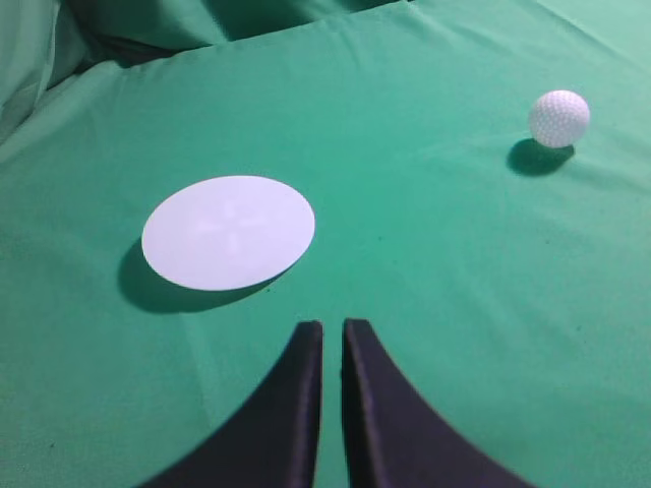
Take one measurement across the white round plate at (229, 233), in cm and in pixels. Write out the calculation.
Physical size ≈ 11.9 cm
Edge pixels: (143, 242), (314, 223)
Size in the image = √((314 − 143)² + (242 − 223)²) = 172 px
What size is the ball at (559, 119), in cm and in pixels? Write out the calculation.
Physical size ≈ 3.9 cm
Edge pixels: (559, 90), (559, 146)
Size in the image = 146 − 90 = 56 px
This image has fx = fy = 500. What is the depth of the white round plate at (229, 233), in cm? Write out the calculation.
Depth = focal length × physical size ÷ size in the image = 500 × 11.9 ÷ 172 = 34.6 cm
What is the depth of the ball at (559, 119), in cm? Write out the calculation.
Depth = focal length × physical size ÷ size in the image = 500 × 3.9 ÷ 56 = 34.8 cm
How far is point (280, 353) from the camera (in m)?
0.273
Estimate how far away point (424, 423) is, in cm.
7.6
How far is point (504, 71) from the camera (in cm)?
47.8
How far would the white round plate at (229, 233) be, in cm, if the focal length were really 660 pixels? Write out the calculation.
Depth = focal length × physical size ÷ size in the image = 660 × 11.9 ÷ 172 = 45.7 cm
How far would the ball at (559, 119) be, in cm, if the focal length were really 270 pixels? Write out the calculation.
Depth = focal length × physical size ÷ size in the image = 270 × 3.9 ÷ 56 = 18.8 cm
